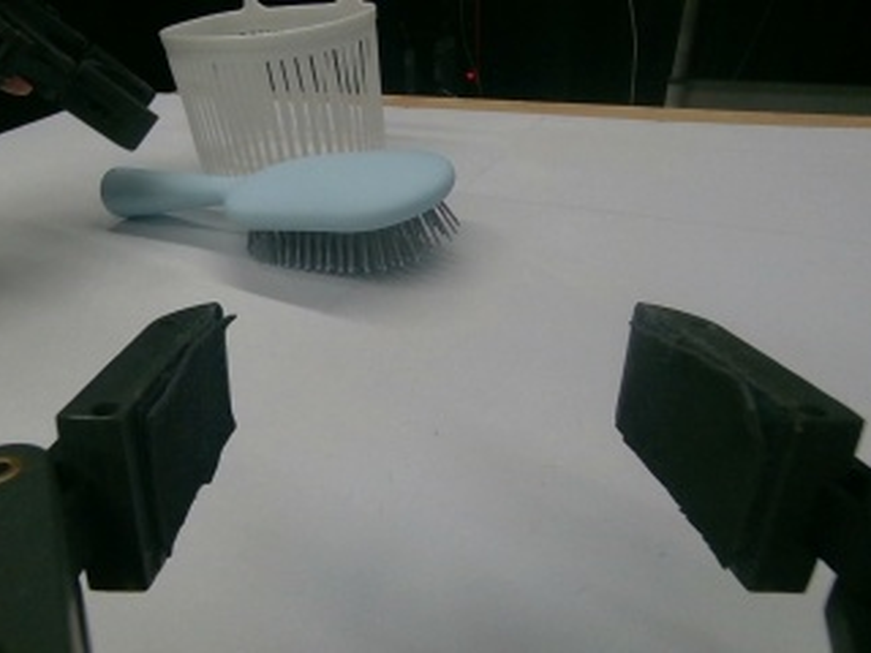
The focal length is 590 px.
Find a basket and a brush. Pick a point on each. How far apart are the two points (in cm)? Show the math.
Basket: at (270, 63), depth: about 31.0 cm
Brush: at (344, 213), depth: about 24.5 cm
Gap across the image: about 10.1 cm
Depth gap = 31.0 - 24.5 = 6.5 cm
Straight-line distance = sqrt(gap across the image^2 + depth gap^2) = sqrt(10.1^2 + 6.5^2) = 12.0 cm
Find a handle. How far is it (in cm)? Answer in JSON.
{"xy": [140, 191], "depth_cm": 33.9}
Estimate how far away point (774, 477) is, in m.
0.072
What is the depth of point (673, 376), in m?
0.089
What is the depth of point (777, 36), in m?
1.360
